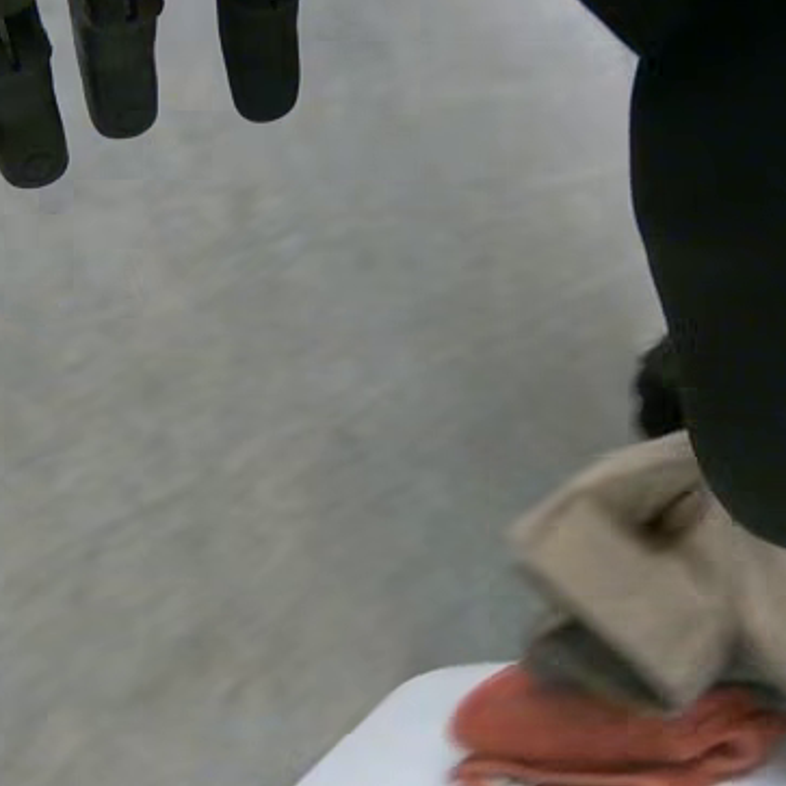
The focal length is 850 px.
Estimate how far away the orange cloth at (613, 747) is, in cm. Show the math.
True span ≈ 22.2 cm
Edge pixels: (448, 731), (765, 762)
Span in the image = √((765 − 448)² + (762 − 731)²) = 319 px
Distance = focal length × true span / span in the image = 850 × 22.2 / 319 = 59.2 cm
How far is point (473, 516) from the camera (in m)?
1.127
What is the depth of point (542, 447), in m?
1.295
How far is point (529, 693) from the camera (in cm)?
62.8
